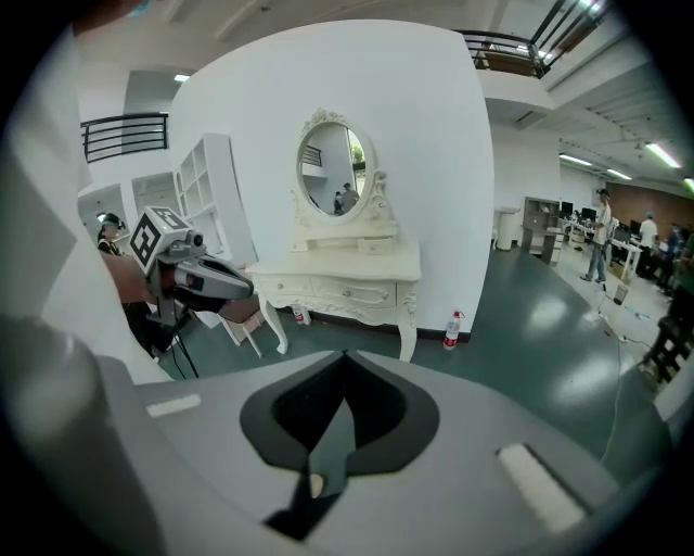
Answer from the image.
Of pixel 403,218 and pixel 235,331, the one with the larger depth is pixel 235,331.
Pixel 261,355 has a depth from the camera of 126.0 centimeters.
The photo places pixel 451,146 at a depth of 63.7 centimeters.
The segment joining pixel 261,355 and pixel 299,159 has a length of 158.3 centimeters.
The photo places pixel 299,159 at a depth of 95.1 centimeters.
In the comparison between pixel 474,304 and pixel 215,335, the closer to the camera is pixel 474,304.
distance from pixel 403,218 to pixel 451,146 is roughly 48.7 centimeters
